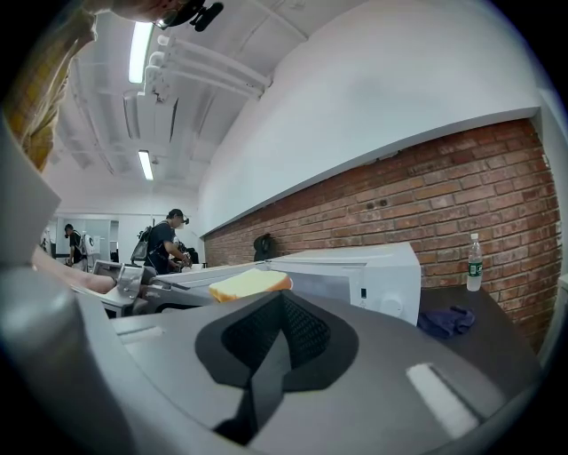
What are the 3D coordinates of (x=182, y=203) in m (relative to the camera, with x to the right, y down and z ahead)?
(-3.299, -0.722, 3.750)

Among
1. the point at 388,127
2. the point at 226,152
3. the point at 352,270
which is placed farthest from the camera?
the point at 226,152

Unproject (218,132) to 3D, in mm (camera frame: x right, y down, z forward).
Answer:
(-1219, -1743, 2095)

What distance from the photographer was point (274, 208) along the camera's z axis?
1.245 m

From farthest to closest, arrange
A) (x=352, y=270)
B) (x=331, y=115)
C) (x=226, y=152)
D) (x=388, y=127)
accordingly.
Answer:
(x=226, y=152), (x=331, y=115), (x=388, y=127), (x=352, y=270)

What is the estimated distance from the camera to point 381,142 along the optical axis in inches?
18.32

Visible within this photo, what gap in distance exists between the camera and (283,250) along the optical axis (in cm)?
115.2

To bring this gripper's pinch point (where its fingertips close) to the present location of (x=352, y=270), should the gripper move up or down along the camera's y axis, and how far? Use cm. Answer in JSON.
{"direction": "down", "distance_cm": 4.4}

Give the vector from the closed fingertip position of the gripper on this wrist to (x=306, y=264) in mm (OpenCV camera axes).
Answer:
(70, 53, 245)

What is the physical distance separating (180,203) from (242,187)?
3675mm

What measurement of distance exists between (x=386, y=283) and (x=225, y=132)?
117.22 inches

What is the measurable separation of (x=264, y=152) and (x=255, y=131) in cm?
41.3

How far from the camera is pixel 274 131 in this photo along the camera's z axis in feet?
3.373

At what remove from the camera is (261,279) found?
214mm

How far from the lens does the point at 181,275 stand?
306 mm

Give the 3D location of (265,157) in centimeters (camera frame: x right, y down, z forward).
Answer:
(-15.6, -60.0, 111.5)

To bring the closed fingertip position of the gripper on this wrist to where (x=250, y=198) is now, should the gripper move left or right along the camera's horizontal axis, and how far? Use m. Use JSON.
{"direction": "left", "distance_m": 0.319}

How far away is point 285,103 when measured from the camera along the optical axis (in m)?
0.924

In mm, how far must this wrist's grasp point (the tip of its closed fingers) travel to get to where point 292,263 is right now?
294

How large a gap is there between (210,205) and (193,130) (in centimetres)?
156.9

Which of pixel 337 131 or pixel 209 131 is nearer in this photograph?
pixel 337 131

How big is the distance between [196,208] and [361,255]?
4.898 m

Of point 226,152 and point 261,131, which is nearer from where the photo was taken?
point 261,131

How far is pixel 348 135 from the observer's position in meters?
0.578

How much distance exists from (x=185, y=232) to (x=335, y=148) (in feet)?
15.321

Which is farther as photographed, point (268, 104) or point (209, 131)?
point (209, 131)

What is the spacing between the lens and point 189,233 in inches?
150.70
